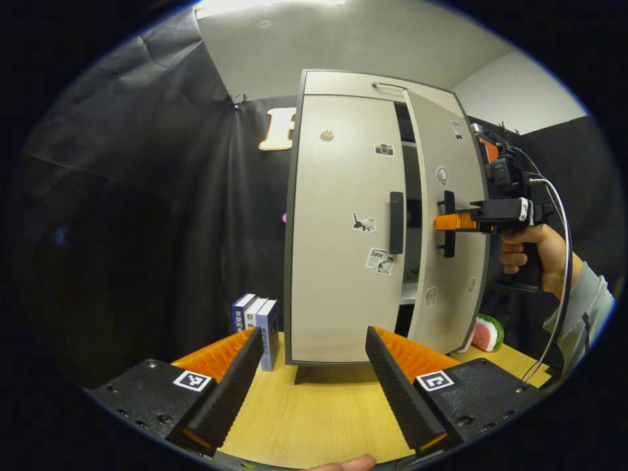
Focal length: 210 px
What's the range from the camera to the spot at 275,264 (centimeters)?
approx. 86.0 cm
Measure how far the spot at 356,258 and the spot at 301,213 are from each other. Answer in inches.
approx. 6.2 in
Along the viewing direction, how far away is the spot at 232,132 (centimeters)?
approx. 86.0 cm
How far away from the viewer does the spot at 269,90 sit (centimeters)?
approx. 89.0 cm
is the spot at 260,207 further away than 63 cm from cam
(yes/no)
yes
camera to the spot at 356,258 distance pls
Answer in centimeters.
approx. 42.9 cm
